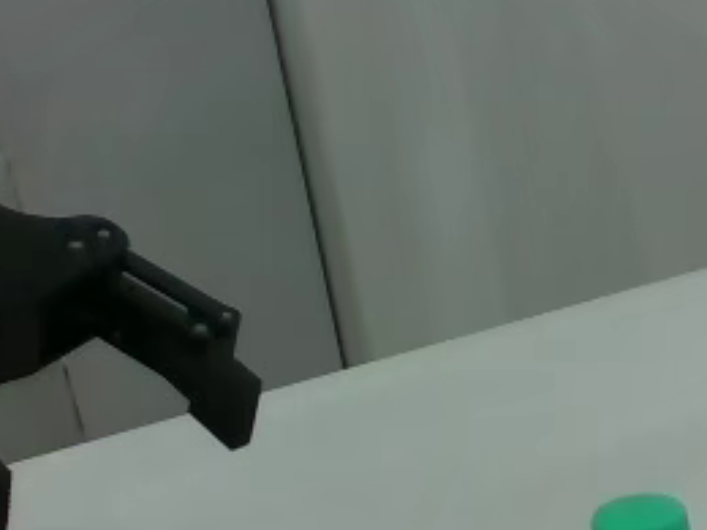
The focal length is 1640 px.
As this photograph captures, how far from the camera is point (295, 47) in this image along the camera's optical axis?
7.767 feet

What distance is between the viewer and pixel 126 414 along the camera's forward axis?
255.6cm

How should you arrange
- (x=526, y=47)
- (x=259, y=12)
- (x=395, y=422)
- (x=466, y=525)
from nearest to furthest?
(x=466, y=525), (x=395, y=422), (x=526, y=47), (x=259, y=12)

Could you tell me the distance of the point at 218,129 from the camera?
8.068ft

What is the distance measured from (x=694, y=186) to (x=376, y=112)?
0.790 meters

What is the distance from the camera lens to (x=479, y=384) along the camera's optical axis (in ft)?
2.664

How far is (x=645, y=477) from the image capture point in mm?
680

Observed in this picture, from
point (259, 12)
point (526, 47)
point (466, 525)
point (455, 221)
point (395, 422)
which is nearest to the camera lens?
point (466, 525)

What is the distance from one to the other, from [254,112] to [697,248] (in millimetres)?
1186

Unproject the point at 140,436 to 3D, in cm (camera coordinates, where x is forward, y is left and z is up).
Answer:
(81.8, 10.6, -8.5)

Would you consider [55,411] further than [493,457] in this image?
Yes

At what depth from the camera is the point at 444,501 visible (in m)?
0.687

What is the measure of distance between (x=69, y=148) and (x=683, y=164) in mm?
1232

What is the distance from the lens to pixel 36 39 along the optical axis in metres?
2.353

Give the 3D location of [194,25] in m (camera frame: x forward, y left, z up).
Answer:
(2.414, 0.227, 0.341)

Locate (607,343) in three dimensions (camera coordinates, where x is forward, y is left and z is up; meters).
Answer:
(0.839, -0.130, -0.040)

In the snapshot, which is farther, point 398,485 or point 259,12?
point 259,12

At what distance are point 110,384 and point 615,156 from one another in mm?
1246

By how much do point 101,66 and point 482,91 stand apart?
81.2cm

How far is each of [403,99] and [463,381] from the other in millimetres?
1198

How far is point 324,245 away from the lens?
2.485 meters

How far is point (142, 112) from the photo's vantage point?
242.1 cm

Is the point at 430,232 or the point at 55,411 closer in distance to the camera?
the point at 430,232
